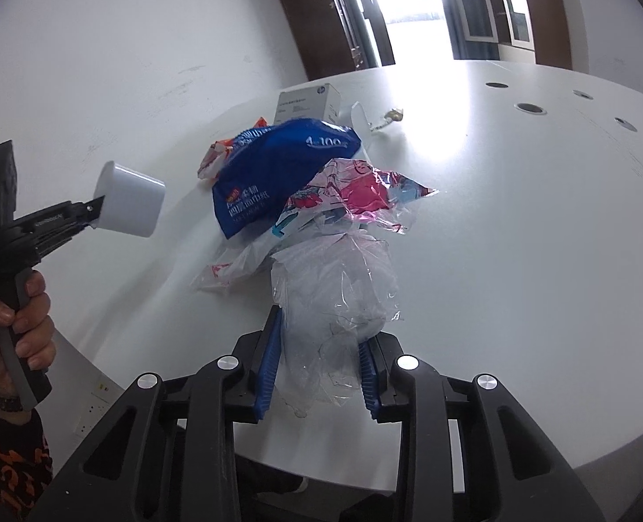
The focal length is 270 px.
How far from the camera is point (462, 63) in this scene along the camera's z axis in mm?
672

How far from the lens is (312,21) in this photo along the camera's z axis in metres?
1.583

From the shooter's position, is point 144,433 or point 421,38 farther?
point 421,38

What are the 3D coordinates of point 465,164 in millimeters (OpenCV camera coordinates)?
(156, -101, 249)

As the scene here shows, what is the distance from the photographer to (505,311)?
0.136 metres

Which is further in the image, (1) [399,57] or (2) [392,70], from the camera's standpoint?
(1) [399,57]

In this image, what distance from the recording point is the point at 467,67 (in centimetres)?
60.7

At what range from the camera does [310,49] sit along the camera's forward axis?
1.801 metres

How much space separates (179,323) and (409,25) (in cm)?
357.3

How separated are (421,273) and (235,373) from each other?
0.141 m

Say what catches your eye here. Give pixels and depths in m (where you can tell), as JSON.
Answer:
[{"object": "crumpled clear plastic bag", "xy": [341, 294]}, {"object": "pink printed wrapper", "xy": [358, 189], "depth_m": 0.146}, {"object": "blue tissue pack", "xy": [274, 172], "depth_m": 0.220}]

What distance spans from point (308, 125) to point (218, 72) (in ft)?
4.222

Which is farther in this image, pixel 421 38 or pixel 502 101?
pixel 421 38

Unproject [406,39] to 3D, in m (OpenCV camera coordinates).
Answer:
(1.023, -2.594, 2.286)

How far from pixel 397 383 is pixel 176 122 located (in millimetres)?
1149

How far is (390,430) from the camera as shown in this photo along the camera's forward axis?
0.114 m

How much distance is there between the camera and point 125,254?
34.6cm

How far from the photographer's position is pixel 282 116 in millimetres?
293
